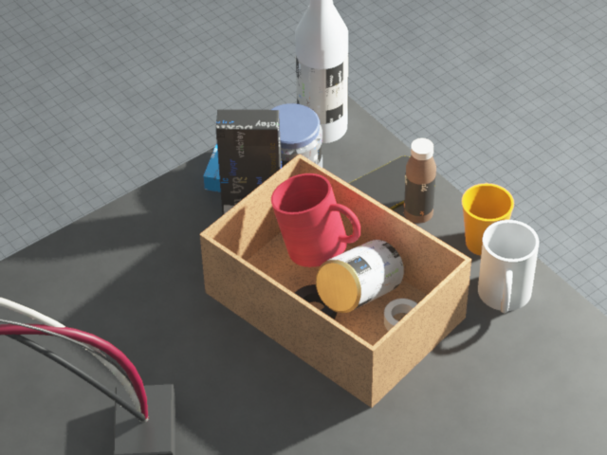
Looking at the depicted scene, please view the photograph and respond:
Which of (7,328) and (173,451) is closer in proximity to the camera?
(7,328)

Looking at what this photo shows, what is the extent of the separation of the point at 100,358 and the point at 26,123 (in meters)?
1.94

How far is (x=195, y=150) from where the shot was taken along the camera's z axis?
3625 mm

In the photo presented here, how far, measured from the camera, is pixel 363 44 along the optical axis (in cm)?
387.3

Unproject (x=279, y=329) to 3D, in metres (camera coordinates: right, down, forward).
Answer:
(-0.032, 0.136, 2.048)

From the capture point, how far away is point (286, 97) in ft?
12.29

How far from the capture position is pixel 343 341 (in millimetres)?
1948

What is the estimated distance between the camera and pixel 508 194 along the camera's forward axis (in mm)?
2137

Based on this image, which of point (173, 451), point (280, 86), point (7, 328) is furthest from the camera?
point (280, 86)

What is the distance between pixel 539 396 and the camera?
2007 millimetres

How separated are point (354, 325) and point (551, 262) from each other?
137.1 centimetres

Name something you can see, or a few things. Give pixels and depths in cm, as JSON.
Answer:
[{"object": "can", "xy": [359, 276], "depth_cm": 201.6}, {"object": "mug", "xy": [311, 220], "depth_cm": 202.1}]

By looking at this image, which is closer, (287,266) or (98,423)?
(98,423)

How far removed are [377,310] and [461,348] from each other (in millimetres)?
129

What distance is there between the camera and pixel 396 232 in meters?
2.08

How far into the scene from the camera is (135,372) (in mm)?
1875

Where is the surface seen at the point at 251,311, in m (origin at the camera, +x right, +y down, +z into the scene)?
(-0.070, 0.113, 2.072)

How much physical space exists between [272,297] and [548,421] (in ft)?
1.28
